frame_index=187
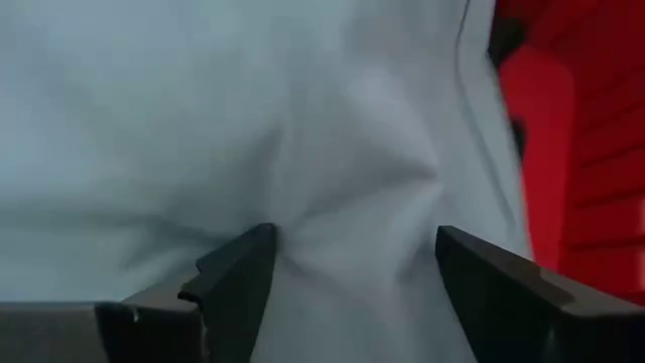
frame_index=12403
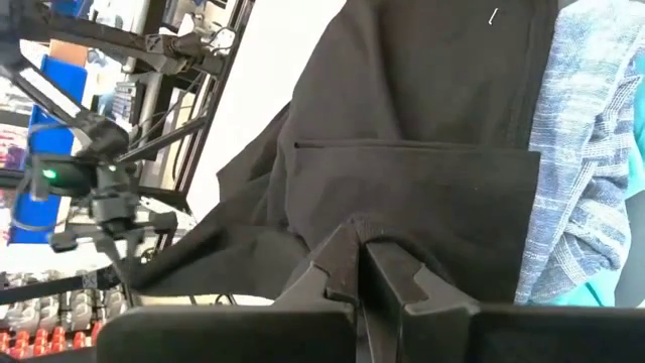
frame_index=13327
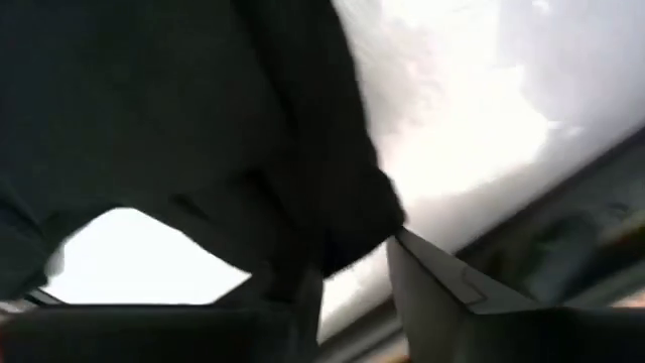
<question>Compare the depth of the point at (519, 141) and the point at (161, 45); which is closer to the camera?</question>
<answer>The point at (161, 45).</answer>
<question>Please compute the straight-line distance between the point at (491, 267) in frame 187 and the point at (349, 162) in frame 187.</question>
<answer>5.6 cm.</answer>
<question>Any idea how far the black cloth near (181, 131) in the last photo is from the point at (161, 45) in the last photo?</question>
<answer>3.3 cm.</answer>
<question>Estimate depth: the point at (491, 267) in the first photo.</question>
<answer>7.6 cm.</answer>
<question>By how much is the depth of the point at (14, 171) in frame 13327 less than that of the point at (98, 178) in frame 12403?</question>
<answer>42.2 cm.</answer>
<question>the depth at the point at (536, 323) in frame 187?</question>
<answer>6.3 cm.</answer>
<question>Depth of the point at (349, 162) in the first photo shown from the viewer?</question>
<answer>11.5 cm.</answer>
